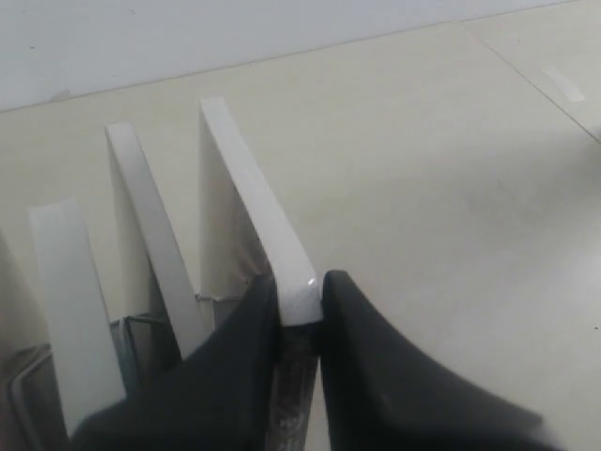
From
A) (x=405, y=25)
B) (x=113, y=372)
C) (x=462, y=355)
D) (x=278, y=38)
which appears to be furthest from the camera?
(x=405, y=25)

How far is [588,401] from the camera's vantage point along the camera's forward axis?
0.378 m

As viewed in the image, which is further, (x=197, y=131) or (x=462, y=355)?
(x=197, y=131)

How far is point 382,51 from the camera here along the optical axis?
2.174 ft

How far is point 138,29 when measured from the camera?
0.492 meters

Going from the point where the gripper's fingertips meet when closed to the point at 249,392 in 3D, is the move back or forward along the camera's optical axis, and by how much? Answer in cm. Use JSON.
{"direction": "back", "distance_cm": 5.5}

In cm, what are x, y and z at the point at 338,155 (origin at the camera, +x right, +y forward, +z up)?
(4.4, 51.8, 5.5)

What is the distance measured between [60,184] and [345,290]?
1.354 feet

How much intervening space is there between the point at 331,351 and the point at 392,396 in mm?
38

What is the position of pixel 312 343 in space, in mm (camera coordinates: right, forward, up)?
(3, 114, -34)

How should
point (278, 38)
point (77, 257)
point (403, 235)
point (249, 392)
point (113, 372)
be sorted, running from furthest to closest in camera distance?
point (278, 38), point (403, 235), point (77, 257), point (113, 372), point (249, 392)

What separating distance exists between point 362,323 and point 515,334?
376mm

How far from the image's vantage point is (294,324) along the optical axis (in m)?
0.110

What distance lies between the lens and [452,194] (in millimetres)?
503

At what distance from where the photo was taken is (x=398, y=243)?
452 millimetres

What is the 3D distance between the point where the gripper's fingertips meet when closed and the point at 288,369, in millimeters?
11

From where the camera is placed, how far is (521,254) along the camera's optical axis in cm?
46.4

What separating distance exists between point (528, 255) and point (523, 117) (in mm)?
226

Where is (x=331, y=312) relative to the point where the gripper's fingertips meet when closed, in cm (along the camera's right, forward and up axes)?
(0.5, -2.1, 0.9)

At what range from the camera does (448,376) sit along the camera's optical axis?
0.070 metres

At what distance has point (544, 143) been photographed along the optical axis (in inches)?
22.82

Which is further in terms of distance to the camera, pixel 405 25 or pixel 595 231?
pixel 405 25

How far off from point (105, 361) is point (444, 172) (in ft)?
1.459

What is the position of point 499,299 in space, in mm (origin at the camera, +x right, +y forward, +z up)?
(184, 427, -87)

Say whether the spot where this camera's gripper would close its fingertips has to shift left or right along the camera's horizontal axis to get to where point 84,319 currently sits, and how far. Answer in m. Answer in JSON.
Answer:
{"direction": "left", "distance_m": 0.074}

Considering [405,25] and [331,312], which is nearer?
[331,312]

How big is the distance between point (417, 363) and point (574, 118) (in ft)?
2.175
